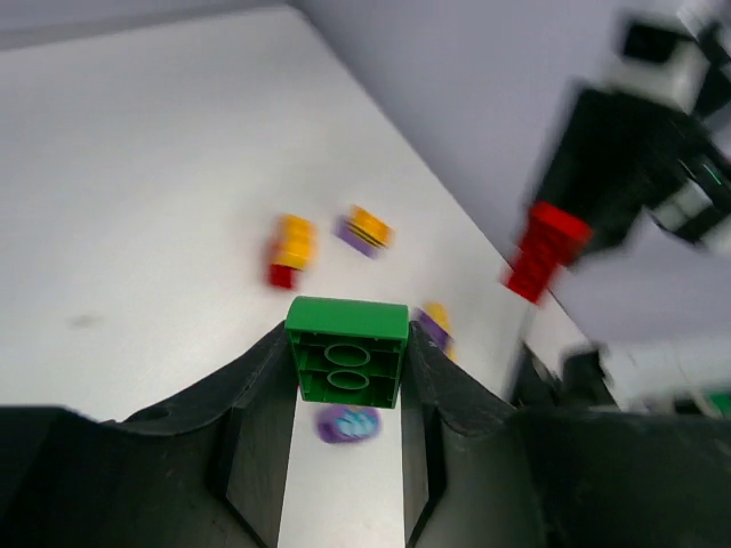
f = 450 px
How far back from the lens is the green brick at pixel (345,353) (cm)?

I'd estimate 13 centimetres.

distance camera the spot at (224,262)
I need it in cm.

That's 48 centimetres.

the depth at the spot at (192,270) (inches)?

Somewhere near 18 inches.

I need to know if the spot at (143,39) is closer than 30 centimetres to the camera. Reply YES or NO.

NO

